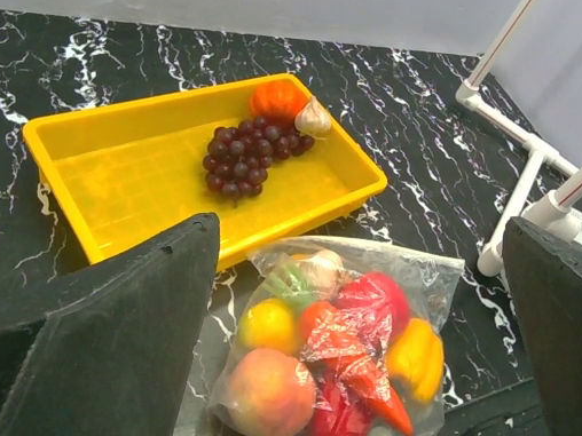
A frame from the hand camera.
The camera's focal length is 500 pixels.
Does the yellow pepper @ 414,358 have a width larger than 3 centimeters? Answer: yes
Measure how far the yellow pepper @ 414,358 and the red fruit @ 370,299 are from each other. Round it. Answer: ~7 centimeters
